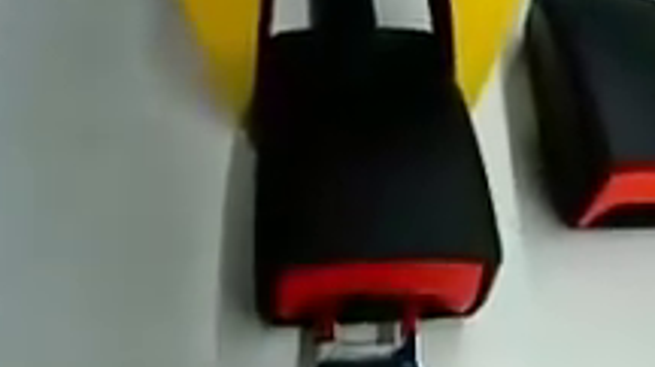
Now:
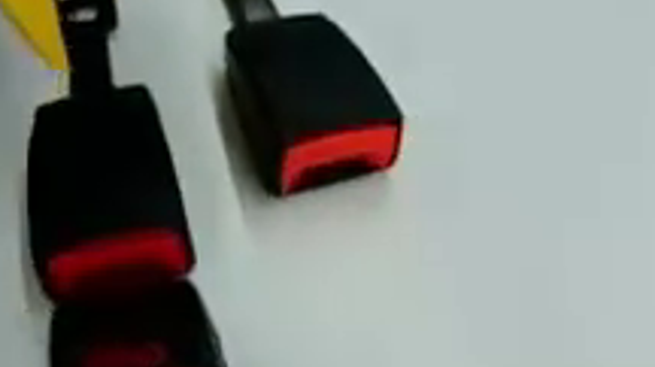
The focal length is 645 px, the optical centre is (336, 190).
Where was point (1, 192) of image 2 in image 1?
[203, 128]
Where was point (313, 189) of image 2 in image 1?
[619, 228]
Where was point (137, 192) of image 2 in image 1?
[410, 184]
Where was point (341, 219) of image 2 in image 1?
[642, 277]
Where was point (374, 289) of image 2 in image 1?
out of view
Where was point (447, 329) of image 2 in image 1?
out of view
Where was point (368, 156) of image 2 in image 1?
out of view
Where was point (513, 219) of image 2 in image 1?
out of view
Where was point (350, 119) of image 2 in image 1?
out of view
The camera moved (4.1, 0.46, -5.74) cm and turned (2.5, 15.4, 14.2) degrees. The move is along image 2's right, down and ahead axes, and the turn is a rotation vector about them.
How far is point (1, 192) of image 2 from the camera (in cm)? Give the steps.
Same point in image 1: (203, 128)
Lens distortion: too large to triangulate
Estimated depth: about 22.3 cm
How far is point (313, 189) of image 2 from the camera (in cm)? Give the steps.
Same point in image 1: (619, 228)
Lens distortion: too large to triangulate
Estimated depth: about 24.1 cm
